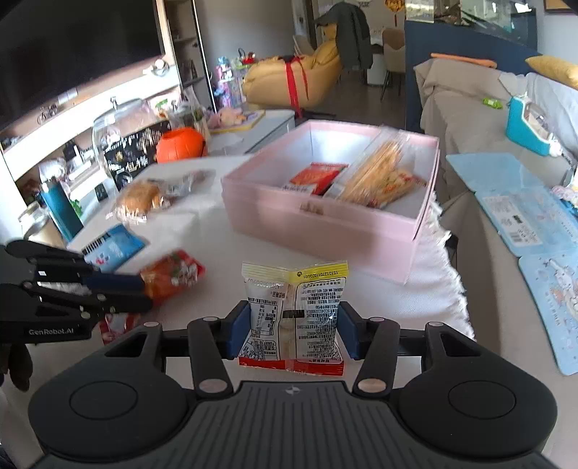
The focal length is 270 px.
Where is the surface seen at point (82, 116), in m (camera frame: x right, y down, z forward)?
(-1.567, -0.949, 1.361)

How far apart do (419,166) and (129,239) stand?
1.311 feet

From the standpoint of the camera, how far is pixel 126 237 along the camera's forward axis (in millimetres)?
316

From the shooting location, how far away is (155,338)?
0.074m

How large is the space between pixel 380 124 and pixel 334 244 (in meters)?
2.153

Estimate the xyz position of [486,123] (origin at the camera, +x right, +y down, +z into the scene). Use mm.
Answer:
(728, -453, 743)

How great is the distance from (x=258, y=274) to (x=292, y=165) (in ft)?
0.838

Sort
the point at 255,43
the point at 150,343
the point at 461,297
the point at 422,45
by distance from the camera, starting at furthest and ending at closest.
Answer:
the point at 255,43
the point at 422,45
the point at 461,297
the point at 150,343

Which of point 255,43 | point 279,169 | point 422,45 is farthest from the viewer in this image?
point 255,43

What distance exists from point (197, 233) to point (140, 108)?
754 millimetres

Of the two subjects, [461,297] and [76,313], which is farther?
[461,297]

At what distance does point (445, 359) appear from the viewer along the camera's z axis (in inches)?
2.38

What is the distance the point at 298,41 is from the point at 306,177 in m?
4.473

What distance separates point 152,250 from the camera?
0.985 feet

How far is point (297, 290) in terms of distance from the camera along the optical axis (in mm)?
138

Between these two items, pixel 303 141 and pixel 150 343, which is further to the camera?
pixel 303 141

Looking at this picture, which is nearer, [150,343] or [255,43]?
[150,343]

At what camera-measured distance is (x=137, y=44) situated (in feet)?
5.030

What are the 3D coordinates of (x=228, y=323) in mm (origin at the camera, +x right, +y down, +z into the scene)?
(-25, 31, 100)

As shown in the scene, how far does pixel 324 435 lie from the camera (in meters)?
0.040

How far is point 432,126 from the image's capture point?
45.48 inches

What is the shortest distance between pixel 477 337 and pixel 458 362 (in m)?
0.359

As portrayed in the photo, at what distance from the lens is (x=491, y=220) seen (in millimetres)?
398
